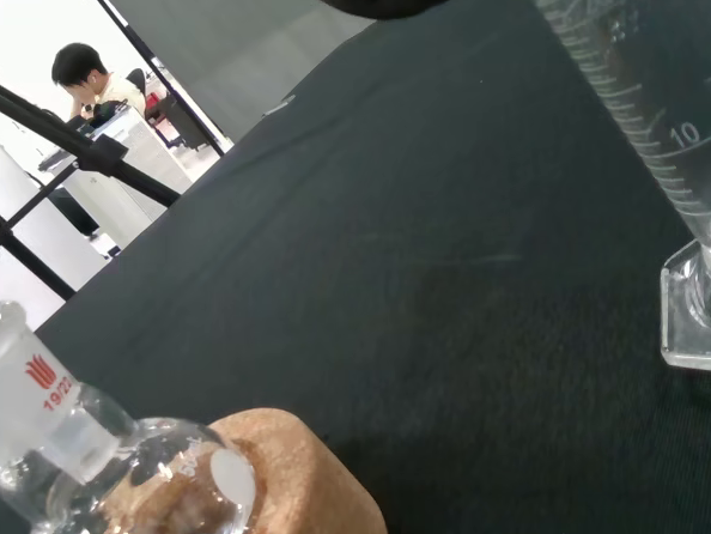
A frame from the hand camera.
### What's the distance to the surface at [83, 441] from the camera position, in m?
It's 0.141m away.

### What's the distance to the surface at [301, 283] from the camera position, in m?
It's 0.333m away.

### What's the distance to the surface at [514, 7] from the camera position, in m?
It's 0.503m away.

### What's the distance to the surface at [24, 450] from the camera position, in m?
It's 0.135m away.

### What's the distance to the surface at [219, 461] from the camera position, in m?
It's 0.153m away.

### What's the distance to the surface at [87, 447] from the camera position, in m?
It's 0.142m away.

